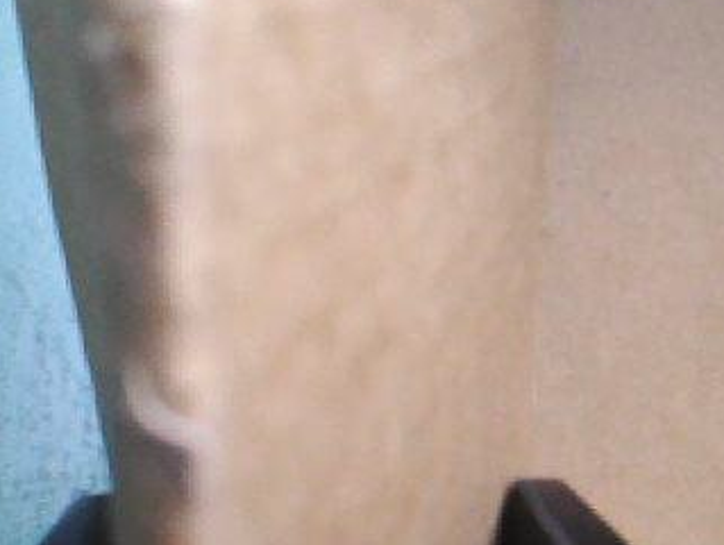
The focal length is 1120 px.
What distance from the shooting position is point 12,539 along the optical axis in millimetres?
362

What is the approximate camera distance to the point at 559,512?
10.8 cm

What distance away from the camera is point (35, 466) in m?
0.373

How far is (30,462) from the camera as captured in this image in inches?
14.71

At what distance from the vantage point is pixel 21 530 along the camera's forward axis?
36.4cm
